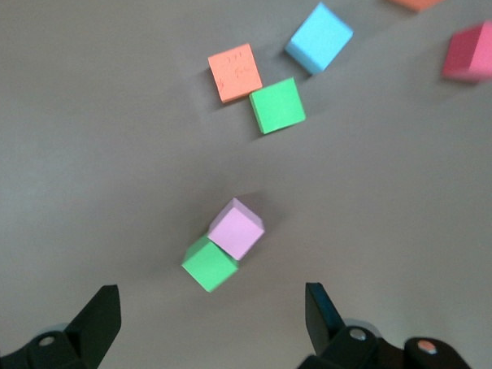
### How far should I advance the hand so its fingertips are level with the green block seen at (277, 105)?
In the gripper's forward direction, the gap from the tips to the green block seen at (277, 105) measures 28.2 centimeters.

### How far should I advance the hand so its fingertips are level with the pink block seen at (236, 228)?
In the gripper's forward direction, the gap from the tips to the pink block seen at (236, 228) measures 29.6 centimeters.

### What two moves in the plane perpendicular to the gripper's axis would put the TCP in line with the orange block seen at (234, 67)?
Aligning the claw with the orange block seen at (234, 67) in the gripper frame takes 1.5 centimeters to the right and 17.2 centimeters up.

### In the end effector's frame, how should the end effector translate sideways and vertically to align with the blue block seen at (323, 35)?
The alignment correction needed for the blue block seen at (323, 35) in gripper coordinates is 13.1 centimeters to the right and 21.4 centimeters up.

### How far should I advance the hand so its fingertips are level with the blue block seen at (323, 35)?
In the gripper's forward direction, the gap from the tips to the blue block seen at (323, 35) measures 27.3 centimeters.

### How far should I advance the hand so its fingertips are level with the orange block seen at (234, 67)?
In the gripper's forward direction, the gap from the tips to the orange block seen at (234, 67) measures 27.8 centimeters.

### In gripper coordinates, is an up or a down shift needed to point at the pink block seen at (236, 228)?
For pointing at the pink block seen at (236, 228), the required vertical shift in the gripper's own frame is down.

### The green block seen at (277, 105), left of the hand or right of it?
Relative to the end effector, the green block seen at (277, 105) falls on the right.

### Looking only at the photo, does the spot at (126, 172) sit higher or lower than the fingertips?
The spot at (126, 172) is higher in the photo.

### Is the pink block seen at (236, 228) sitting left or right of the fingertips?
Compared with the jaws, the pink block seen at (236, 228) is off to the right.

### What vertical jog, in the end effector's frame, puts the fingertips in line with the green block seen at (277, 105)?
The up/down offset of the green block seen at (277, 105) from the tool axis, in gripper coordinates, is 12.4 centimeters up.

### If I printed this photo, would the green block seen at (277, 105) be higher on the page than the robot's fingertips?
Yes.

